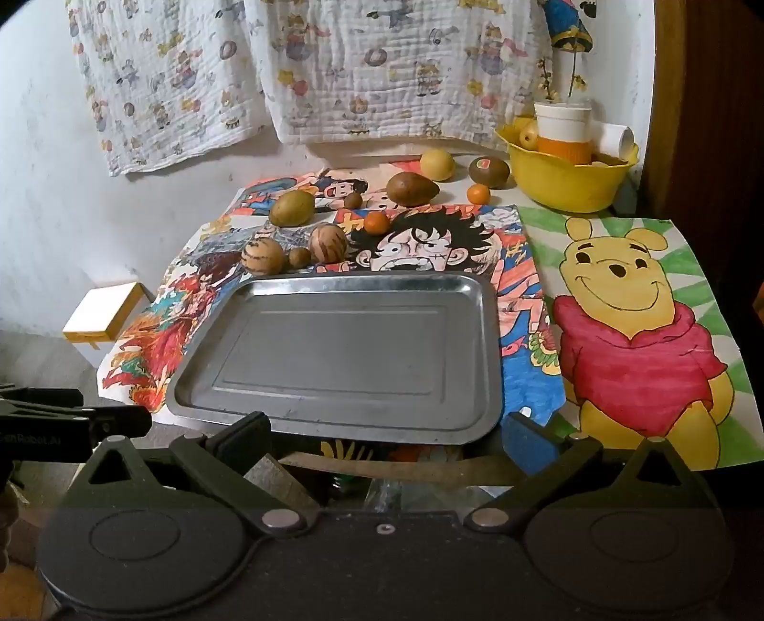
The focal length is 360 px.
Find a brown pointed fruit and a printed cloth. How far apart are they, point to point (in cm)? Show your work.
Brown pointed fruit: at (412, 189), depth ≈ 47.9 cm
Printed cloth: at (334, 72), depth ≈ 46.2 cm
Difference in the image plane ≈ 24.7 cm
Depth difference = 47.9 - 46.2 = 1.7 cm
Distance = √(difference in the image plane² + depth difference²) = √(24.7² + 1.7²) = 24.8 cm
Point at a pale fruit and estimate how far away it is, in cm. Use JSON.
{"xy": [528, 136], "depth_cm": 45.7}
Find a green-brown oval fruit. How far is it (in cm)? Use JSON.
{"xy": [291, 208], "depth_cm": 48.7}
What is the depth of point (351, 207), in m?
0.52
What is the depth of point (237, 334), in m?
0.37
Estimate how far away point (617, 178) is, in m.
0.37
